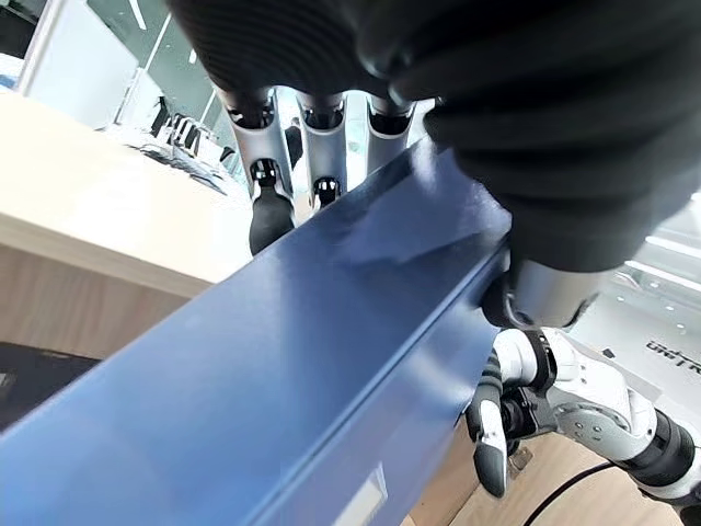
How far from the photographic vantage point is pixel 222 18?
0.069m

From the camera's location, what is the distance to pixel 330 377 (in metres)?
0.084

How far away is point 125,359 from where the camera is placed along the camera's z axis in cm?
7.5

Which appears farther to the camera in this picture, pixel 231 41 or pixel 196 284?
pixel 196 284

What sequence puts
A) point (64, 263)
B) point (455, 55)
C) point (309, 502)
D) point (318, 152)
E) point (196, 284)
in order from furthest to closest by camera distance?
point (196, 284), point (64, 263), point (318, 152), point (309, 502), point (455, 55)

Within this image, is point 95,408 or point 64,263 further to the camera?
point 64,263

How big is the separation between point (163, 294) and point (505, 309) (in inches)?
10.51

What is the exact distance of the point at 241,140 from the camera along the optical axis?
0.380 ft

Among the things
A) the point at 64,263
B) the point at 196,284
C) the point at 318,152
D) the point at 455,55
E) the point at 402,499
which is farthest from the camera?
the point at 196,284

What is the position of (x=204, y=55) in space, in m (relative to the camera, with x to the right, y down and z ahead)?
(-0.036, -0.053, 0.080)

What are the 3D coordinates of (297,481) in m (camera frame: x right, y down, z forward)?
(-0.013, 0.043, 0.073)

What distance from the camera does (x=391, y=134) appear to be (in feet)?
0.383

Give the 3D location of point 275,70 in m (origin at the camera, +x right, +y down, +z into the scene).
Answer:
(-0.019, -0.050, 0.081)

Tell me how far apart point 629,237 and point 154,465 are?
108mm

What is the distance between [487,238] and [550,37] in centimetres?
5.2

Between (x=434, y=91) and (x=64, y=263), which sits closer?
(x=434, y=91)

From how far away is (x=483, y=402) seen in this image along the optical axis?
9.40 inches

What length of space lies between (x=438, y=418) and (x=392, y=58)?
15.6 cm

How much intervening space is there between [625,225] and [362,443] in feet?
0.253

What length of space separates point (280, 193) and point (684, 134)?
4.37 inches

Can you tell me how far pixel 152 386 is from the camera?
79mm

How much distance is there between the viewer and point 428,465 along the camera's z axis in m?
0.240

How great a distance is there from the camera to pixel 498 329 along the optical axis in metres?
0.176
